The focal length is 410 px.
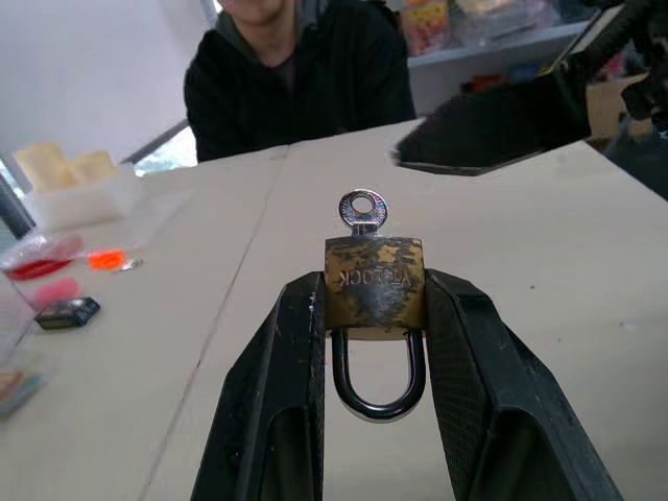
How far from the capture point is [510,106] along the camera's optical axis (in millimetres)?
130

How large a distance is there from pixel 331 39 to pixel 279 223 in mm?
516

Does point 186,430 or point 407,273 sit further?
point 186,430

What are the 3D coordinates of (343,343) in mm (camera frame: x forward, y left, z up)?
(95, -2, -21)

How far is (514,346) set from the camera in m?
0.066

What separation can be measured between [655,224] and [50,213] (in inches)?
28.25

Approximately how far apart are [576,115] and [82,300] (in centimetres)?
40.8

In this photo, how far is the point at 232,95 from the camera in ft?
2.733

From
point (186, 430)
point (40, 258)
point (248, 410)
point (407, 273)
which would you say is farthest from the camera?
point (40, 258)

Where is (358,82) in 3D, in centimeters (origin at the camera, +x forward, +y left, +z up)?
(82.3, -5.0, 34.0)

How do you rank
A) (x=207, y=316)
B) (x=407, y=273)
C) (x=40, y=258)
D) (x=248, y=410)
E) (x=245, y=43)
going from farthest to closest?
(x=245, y=43) > (x=40, y=258) > (x=207, y=316) > (x=407, y=273) > (x=248, y=410)

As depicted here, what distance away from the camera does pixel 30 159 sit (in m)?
0.575

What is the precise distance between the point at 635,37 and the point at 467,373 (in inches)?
4.86

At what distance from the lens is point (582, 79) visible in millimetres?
132

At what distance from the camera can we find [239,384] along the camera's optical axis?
66 mm

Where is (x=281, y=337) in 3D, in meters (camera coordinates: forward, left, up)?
(0.070, 0.009, -0.014)

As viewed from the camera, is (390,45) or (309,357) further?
(390,45)

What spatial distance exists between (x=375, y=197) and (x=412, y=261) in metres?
0.025

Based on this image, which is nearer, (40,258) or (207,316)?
(207,316)

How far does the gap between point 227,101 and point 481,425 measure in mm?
877

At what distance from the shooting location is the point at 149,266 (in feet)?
1.456

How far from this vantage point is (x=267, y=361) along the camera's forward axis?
0.066 metres

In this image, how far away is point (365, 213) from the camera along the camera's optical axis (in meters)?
0.109
